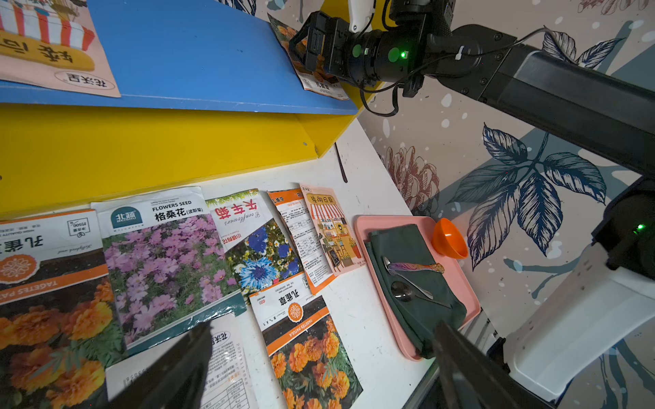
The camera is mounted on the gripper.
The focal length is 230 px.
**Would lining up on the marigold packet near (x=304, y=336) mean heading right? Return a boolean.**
false

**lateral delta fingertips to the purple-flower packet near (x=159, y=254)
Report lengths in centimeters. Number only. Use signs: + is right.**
-18.4

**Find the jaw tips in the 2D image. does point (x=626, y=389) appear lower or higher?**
lower

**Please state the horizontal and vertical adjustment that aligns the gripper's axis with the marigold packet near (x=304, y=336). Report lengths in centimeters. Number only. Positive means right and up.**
-2.6, -21.0

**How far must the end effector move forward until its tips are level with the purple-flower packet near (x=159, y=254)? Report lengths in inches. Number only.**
5.6

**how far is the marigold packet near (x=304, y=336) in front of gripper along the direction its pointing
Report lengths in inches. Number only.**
5.5

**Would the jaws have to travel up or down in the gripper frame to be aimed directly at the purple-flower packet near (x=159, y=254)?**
down

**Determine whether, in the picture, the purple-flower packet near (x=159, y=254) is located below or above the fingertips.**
above

